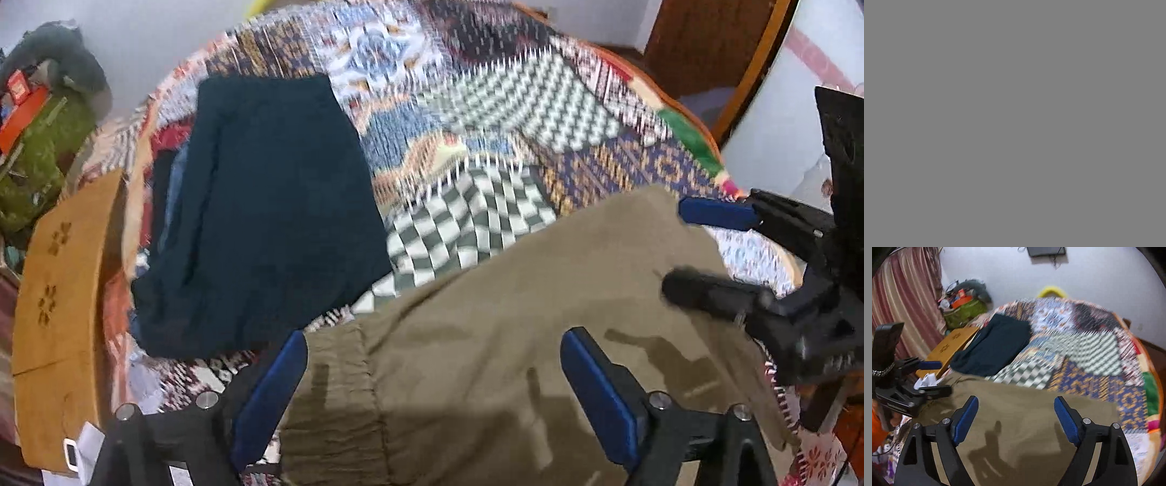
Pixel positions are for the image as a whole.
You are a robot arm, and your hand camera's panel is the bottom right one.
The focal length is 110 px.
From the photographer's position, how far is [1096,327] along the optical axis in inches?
13.89

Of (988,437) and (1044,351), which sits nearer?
(988,437)

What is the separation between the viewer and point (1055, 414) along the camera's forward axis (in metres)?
0.168

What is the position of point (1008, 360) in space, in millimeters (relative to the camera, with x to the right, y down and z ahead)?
(-23, -24, 343)

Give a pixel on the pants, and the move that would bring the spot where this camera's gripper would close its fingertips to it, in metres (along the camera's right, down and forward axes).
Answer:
[1019, 412], offset (0.004, 0.032, 0.039)

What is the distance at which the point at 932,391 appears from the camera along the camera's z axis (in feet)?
0.388

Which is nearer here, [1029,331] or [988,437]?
[988,437]

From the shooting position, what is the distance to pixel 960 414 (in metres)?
0.078

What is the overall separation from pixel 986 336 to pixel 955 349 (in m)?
0.289

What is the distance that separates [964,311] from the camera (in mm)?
1227

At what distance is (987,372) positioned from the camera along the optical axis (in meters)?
0.333

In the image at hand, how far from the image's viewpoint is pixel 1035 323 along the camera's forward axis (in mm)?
520

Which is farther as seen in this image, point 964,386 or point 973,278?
point 973,278

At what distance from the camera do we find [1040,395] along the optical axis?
0.649 ft

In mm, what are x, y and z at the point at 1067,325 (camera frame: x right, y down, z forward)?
(223, -185, 431)

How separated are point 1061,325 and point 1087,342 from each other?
0.487ft

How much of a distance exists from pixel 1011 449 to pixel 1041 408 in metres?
0.083

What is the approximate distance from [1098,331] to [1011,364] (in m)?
0.364
